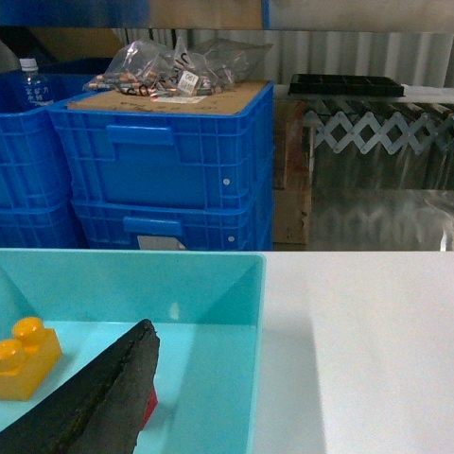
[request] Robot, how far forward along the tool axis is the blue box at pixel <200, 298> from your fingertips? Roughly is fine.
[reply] The blue box at pixel <200, 298>: 271 mm.
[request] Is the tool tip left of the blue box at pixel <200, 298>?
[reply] no
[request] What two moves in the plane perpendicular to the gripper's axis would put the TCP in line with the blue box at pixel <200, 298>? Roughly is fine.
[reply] It's 102 mm left and 215 mm down in the gripper's frame.
